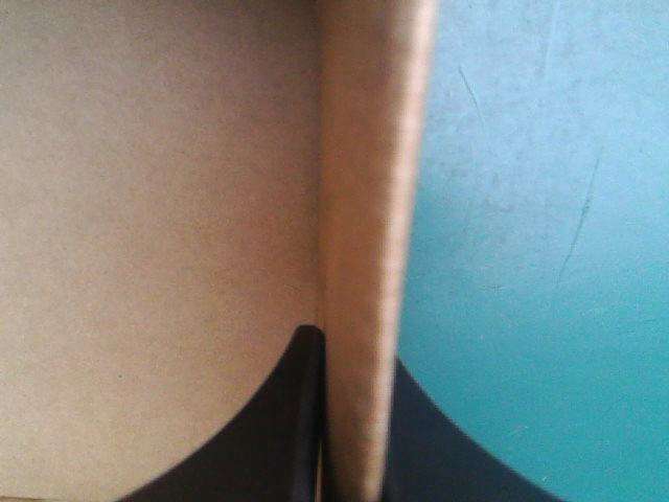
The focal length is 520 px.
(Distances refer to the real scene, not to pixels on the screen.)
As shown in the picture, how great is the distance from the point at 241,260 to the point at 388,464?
104 millimetres

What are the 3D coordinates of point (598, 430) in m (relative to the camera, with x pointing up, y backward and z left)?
(-0.073, -0.186, -0.094)

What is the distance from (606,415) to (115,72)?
196 mm

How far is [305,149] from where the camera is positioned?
6.04 inches

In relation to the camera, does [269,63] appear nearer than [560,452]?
Yes

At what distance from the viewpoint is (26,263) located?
0.162 meters

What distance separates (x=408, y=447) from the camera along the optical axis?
0.072 m

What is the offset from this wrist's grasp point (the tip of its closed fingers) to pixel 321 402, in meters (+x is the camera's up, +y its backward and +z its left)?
(0.000, 0.027, 0.004)

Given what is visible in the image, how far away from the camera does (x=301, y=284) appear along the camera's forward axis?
0.541 feet

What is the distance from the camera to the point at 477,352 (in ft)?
0.578

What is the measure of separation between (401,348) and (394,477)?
11.3cm

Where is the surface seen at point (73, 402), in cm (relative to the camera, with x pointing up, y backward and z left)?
(-5.9, -17.6, 8.7)

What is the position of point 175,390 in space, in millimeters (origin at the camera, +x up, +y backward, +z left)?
(-55, -175, 53)

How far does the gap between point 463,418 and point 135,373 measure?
0.114 m

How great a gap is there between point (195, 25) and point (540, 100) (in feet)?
0.334

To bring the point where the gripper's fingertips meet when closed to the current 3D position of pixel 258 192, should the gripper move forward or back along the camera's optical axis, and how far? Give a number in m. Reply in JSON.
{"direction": "forward", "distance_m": 0.035}

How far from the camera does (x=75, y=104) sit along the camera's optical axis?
0.490 ft

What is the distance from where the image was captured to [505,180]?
16.0cm

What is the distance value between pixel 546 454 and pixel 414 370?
0.060 metres

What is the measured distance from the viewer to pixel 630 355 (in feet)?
0.582

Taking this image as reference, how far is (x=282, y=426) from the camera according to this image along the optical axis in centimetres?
7.7

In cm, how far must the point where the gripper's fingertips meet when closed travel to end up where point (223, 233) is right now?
6.0

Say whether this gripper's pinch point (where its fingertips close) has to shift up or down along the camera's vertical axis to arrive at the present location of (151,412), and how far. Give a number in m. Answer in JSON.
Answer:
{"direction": "down", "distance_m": 0.031}
